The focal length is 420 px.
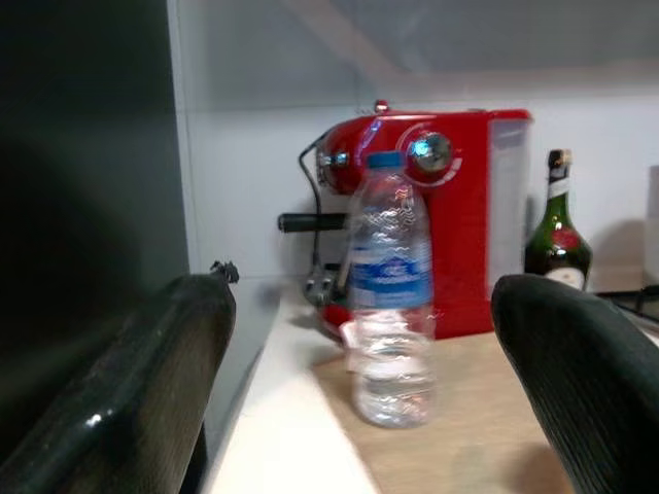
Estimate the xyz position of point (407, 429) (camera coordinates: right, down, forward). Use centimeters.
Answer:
(5.6, 13.9, 31.9)

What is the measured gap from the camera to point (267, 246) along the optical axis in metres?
0.706

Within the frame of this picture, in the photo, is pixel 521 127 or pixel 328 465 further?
pixel 521 127

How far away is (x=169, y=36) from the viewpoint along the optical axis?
0.610 m

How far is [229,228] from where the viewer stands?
69.8cm

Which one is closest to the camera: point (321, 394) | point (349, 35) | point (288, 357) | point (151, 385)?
point (151, 385)

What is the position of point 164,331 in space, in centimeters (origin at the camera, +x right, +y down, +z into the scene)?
(-2.7, 1.3, 6.6)

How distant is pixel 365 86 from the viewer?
67.6cm

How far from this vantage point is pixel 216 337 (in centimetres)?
8.7

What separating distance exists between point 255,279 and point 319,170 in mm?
261

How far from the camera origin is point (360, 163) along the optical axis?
0.469m

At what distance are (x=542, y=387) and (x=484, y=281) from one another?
440 mm

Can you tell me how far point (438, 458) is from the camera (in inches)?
11.11

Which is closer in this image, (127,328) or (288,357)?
(127,328)

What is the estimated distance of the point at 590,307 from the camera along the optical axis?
0.233 ft

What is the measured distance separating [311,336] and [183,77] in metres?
0.455

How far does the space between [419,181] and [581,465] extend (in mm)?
421
